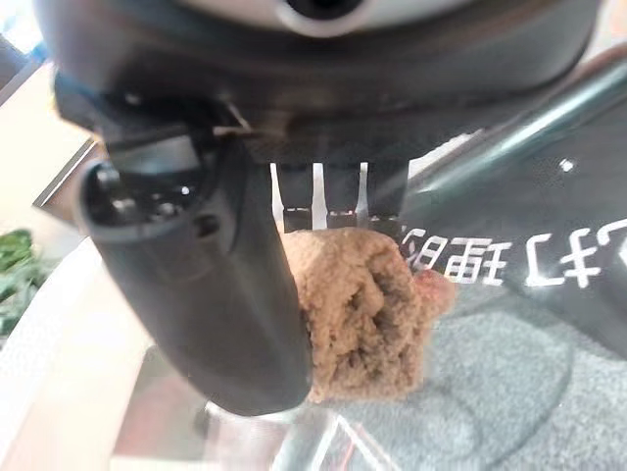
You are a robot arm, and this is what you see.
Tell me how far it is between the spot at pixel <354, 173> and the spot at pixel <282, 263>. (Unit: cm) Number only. 6.1
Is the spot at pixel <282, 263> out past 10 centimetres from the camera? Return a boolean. false
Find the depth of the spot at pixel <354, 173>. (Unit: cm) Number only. 11.4
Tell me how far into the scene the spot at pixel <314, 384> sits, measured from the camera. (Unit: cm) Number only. 8.4
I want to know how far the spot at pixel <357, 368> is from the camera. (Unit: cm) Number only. 8.6
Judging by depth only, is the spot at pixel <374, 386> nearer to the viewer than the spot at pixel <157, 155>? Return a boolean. false
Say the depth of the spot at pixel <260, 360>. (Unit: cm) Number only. 7.1
